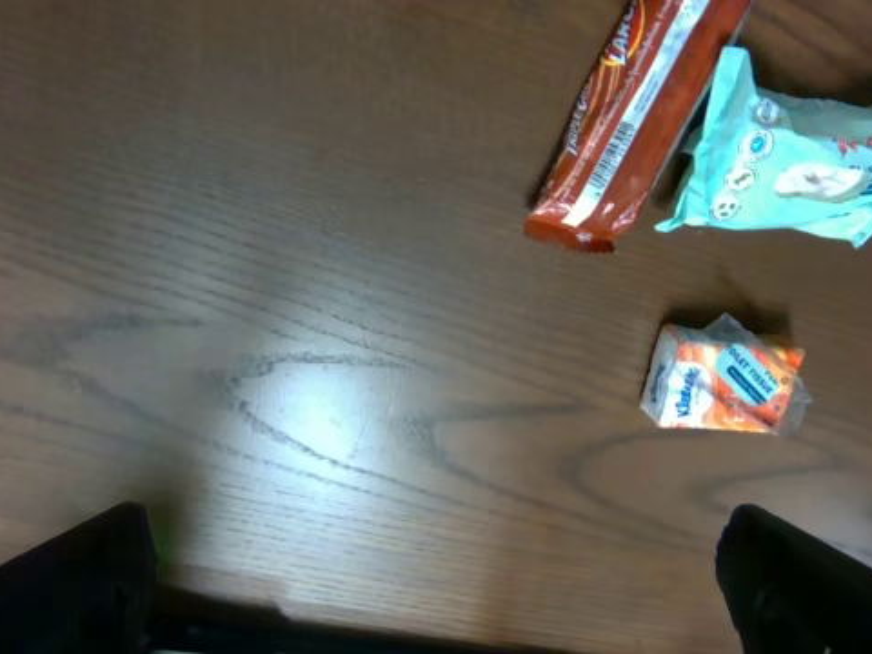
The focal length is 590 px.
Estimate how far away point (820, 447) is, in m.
0.380
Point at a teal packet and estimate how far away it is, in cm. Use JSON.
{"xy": [803, 162], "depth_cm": 25.7}
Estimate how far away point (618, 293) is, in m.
0.320
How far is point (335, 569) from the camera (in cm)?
37.3
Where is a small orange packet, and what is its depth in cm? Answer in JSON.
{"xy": [723, 384], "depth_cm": 31.4}
